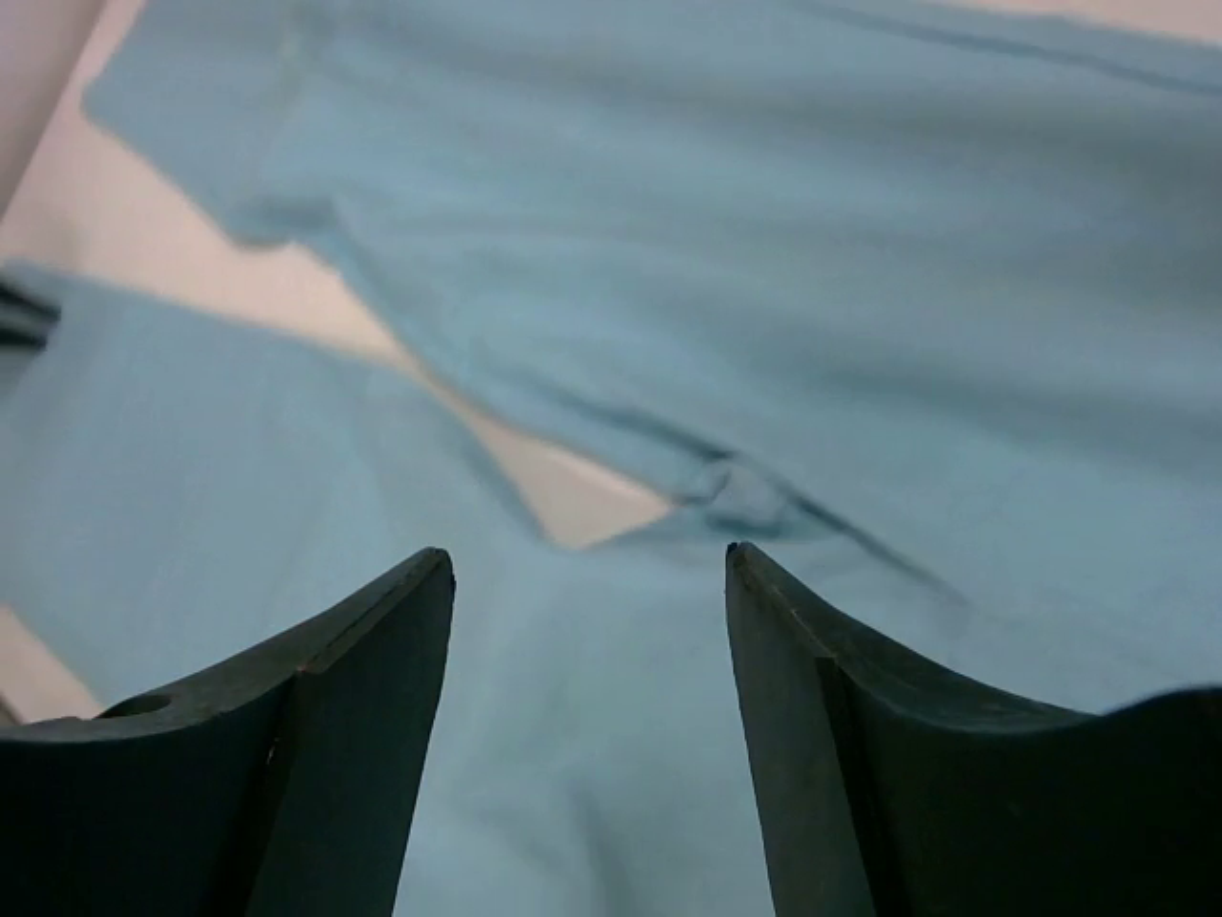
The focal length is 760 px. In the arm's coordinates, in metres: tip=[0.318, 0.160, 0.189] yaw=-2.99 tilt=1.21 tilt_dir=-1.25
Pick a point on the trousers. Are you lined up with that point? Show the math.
Trousers: pixel (862, 287)
Going straight down, the gripper lands at: (773, 627)
Error right in the image ≈ 0.047 m
Error up in the image ≈ 0.129 m
Image right, in the arm's axes = (cos(yaw), sin(yaw)) = (cos(-2.99), sin(-2.99)) = (-0.989, -0.151)
Image up, in the arm's axes = (-sin(yaw), cos(yaw)) = (0.151, -0.989)
Move = error right × image right + error up × image up = 0.047 × (-0.989, -0.151) + 0.129 × (0.151, -0.989) = (-0.027, -0.135) m
Target = tip + move = (0.318, 0.160) + (-0.027, -0.135) = (0.291, 0.025) m
Length of the move = √((-0.027)² + (-0.135)²) = 0.138 m
Lined up (within 0.02 m)? 0.138 ≥ 0.02, so no
